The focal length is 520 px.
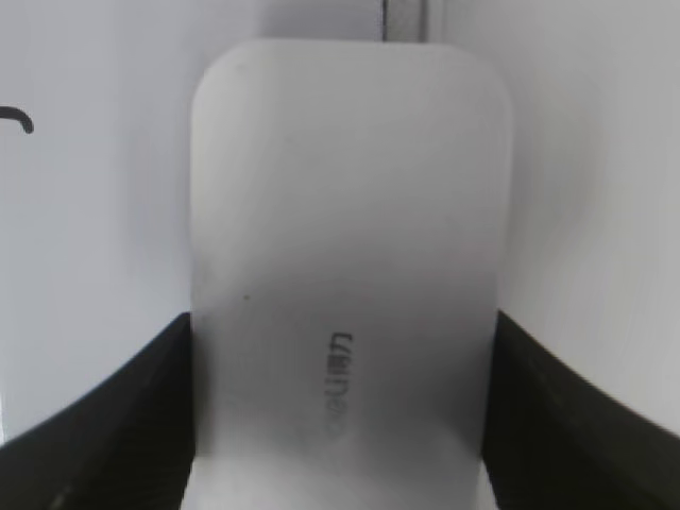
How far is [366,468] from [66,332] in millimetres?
117

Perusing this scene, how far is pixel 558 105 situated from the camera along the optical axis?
0.168m

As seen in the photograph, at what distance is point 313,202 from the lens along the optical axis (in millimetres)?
97

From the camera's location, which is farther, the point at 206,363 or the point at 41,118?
the point at 41,118

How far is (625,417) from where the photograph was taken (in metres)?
0.078

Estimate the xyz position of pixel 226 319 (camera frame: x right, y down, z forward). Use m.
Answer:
(-0.022, 0.016, 0.101)

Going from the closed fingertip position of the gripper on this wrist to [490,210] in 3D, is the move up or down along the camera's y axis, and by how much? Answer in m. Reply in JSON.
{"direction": "up", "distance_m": 0.030}

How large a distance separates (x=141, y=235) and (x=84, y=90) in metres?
0.048

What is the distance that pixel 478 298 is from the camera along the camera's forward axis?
0.331 ft

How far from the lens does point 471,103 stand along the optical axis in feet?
0.319

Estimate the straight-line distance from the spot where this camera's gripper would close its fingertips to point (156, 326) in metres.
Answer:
0.079

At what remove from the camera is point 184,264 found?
0.557 ft

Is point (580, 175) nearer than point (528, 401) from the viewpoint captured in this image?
No

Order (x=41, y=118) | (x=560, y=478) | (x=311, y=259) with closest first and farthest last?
(x=560, y=478)
(x=311, y=259)
(x=41, y=118)

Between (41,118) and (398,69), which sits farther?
(41,118)

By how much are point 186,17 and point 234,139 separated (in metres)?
0.085

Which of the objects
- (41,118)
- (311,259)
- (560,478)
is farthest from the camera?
(41,118)

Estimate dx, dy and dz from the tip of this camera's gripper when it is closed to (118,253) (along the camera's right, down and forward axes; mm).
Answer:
(-71, -20, 48)

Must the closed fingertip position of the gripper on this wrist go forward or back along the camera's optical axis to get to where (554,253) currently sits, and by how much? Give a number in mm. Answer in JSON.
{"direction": "forward", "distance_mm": 53}

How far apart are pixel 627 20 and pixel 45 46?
0.181m

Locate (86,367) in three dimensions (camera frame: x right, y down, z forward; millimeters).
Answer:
(-84, 43, 173)

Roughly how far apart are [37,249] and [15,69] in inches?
2.21

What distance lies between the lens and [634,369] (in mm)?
179

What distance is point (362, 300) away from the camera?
3.93 inches

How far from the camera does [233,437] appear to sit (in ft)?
0.344

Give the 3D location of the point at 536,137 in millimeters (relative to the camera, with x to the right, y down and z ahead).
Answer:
(63, -32, 169)

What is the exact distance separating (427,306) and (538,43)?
0.358 ft
